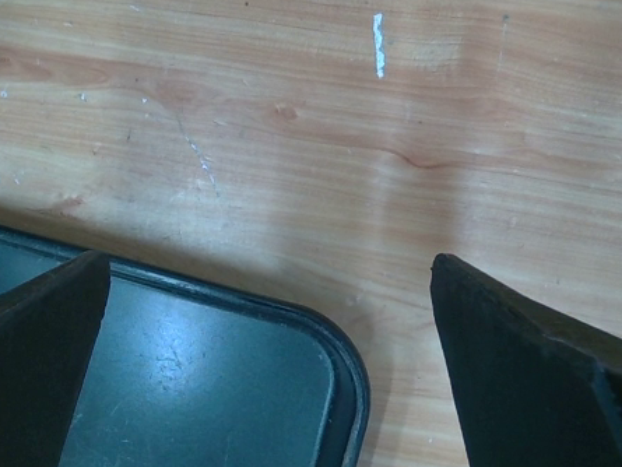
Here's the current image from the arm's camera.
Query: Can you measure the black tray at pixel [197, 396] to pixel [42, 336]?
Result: 146 millimetres
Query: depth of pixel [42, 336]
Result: 111 millimetres
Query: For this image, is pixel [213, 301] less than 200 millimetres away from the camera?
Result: no
